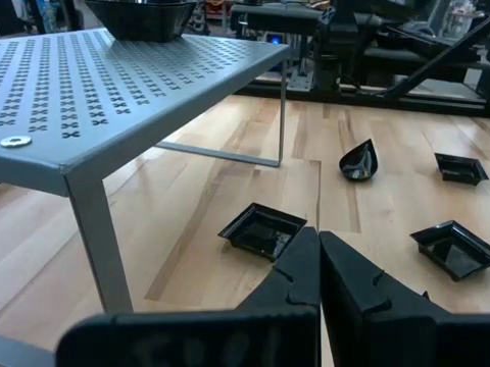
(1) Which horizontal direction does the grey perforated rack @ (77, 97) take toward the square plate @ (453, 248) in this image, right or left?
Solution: right
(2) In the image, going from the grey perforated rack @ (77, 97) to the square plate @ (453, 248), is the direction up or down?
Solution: down
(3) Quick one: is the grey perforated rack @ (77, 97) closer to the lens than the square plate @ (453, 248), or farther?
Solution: closer
